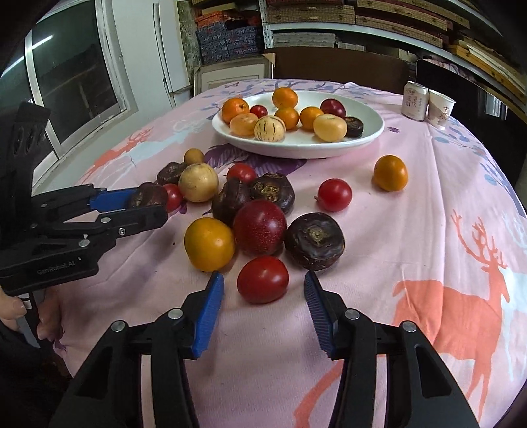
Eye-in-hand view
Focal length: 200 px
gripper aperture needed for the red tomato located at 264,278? 32 millimeters.
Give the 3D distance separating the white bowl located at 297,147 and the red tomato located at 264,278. 133 millimeters.
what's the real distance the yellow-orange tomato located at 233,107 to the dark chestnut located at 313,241 247 millimeters.
